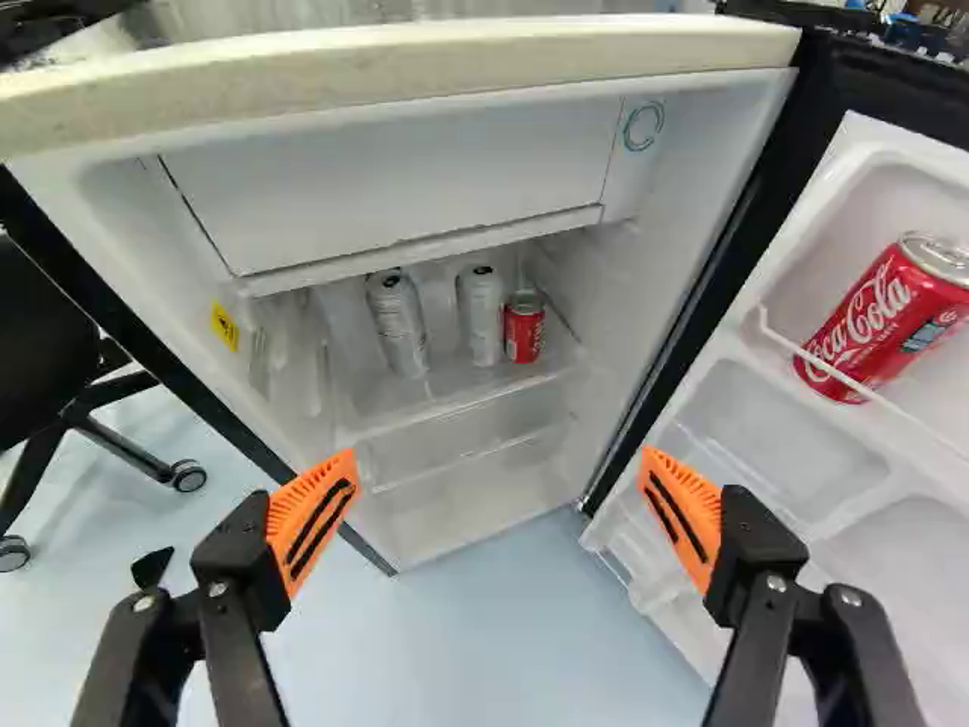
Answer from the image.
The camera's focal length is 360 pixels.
Were the two exactly the same model, which would appear bigger in this gripper's view, the small red can at (523, 327) or the larger red can at (892, 318)?
the larger red can

If a sheet slid horizontally across the camera's lens and covered the small red can at (523, 327) before the larger red can at (892, 318), which side did it come in from, right or left?
left

When the larger red can at (892, 318) is pulled away from the small red can at (523, 327), which side of the larger red can at (892, 318) goes last, right or left?
left

Suppose a depth sensor read the larger red can at (892, 318) as exactly as far away as the small red can at (523, 327), and the reading for the small red can at (523, 327) was accurate. Was the reading for the larger red can at (892, 318) too high or too low?
too high

